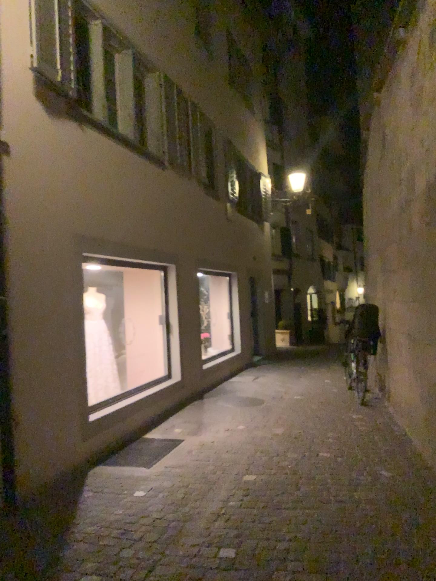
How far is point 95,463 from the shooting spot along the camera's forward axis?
4625 millimetres

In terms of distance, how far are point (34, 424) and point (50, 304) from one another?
1046 mm

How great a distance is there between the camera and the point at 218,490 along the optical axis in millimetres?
3834

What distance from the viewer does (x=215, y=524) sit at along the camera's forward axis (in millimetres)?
3283

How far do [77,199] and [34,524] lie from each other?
9.50ft

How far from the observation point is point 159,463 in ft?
14.8

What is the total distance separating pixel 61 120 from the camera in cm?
469

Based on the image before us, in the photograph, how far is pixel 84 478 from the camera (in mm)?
4191

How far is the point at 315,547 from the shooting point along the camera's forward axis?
2.88 meters

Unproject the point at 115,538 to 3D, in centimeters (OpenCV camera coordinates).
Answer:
(-66, 166, 318)

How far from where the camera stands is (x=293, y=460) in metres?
4.35

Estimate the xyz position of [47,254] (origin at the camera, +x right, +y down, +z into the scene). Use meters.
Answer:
(-1.53, -0.27, 4.40)

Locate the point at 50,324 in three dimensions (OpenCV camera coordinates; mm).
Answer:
(-1504, 364, 4387)

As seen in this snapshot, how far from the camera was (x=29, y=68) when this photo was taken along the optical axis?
417 centimetres

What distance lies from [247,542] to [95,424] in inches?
94.8

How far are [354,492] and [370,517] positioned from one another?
1.24 feet
